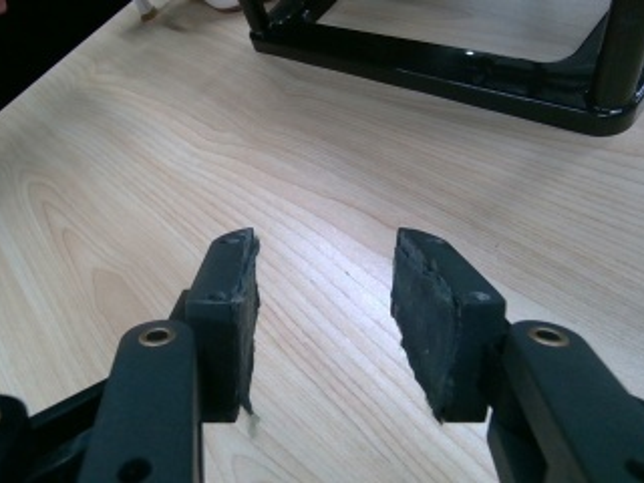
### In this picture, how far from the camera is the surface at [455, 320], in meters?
Roughly 0.075 meters

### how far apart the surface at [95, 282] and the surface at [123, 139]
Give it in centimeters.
Roughly 13.5 centimeters

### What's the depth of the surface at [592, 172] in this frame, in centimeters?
Roughly 20.7 centimeters

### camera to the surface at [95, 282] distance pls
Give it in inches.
Roughly 10.5 inches

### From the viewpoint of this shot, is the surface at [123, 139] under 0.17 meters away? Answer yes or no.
No

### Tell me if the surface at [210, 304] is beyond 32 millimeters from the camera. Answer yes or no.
Yes

